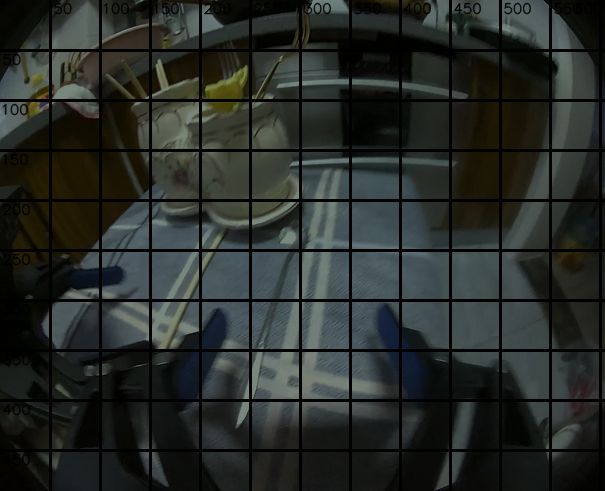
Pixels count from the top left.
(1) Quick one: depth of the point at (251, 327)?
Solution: around 15.3 cm
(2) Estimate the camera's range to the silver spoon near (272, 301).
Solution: around 16.7 cm
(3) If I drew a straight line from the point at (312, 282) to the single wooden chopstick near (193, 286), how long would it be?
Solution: around 10.2 cm
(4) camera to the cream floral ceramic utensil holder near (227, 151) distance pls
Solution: around 15.7 cm
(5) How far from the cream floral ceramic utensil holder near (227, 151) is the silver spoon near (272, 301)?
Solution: around 11.8 cm
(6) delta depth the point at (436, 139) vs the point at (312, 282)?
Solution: around 35.9 cm
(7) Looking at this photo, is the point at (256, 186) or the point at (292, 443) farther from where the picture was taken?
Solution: the point at (256, 186)
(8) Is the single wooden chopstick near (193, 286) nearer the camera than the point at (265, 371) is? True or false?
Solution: false
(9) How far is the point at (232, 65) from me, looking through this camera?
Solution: around 18.4 cm
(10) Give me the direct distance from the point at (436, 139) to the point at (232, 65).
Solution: around 58.9 cm
